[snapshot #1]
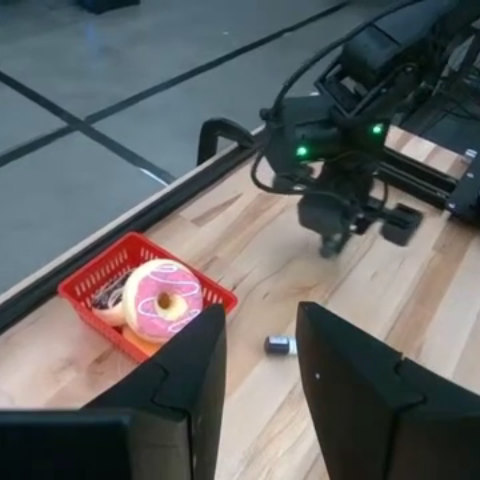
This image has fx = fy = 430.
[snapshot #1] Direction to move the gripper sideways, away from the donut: right.
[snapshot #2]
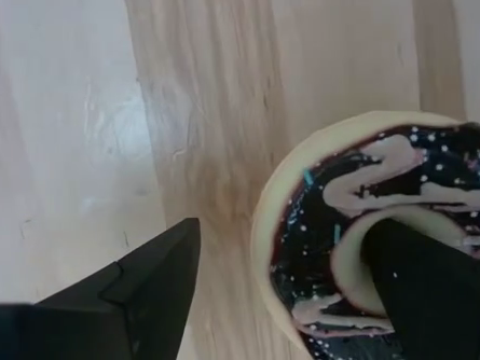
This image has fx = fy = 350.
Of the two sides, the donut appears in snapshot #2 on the right.
